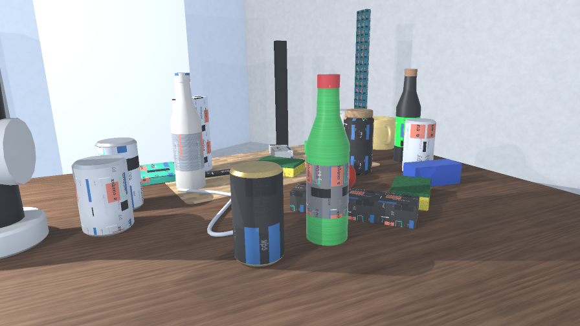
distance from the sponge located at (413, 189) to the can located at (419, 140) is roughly 194 mm
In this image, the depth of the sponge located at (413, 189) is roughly 652 mm.
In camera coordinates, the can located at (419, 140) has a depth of 809 mm.
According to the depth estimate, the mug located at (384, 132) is 1083 mm from the camera.
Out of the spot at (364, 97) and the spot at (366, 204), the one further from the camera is the spot at (364, 97).
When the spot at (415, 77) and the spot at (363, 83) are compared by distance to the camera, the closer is the spot at (415, 77).
